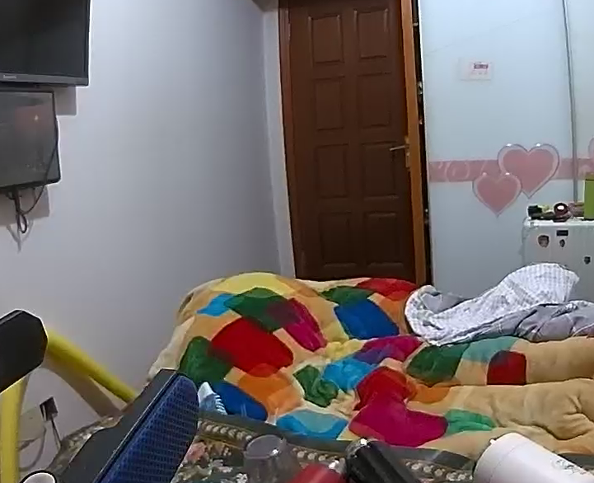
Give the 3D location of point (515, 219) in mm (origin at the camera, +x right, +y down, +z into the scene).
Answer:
(1008, -102, 2216)

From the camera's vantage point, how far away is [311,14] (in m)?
3.024

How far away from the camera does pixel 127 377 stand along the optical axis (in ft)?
6.258

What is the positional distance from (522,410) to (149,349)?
64.28 inches

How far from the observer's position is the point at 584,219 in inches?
72.52

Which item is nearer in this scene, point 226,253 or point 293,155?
point 226,253

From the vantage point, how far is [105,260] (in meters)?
1.839

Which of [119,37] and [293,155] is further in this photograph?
[293,155]

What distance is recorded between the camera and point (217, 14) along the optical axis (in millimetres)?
2588

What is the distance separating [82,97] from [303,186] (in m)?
1.773

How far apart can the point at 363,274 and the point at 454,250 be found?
3.037 ft

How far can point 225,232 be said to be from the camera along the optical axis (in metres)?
2.743

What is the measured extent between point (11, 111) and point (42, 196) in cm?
31.9

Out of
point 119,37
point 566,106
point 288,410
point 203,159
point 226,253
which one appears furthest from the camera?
point 226,253

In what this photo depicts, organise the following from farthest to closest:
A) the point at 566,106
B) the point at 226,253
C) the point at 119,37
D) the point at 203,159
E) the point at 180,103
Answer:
the point at 226,253 → the point at 203,159 → the point at 180,103 → the point at 566,106 → the point at 119,37

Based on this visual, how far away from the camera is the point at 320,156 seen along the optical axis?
10.402ft

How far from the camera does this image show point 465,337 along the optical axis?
1.086m

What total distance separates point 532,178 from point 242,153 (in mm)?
1611

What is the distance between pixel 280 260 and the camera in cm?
339.9

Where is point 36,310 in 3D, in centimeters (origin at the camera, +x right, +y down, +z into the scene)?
(-86.2, 21.9, 150.2)

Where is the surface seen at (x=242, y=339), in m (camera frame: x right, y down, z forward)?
(-0.120, 0.208, 1.076)

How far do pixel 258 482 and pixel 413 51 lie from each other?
6.936 ft

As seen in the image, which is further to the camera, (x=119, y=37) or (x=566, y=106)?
(x=566, y=106)
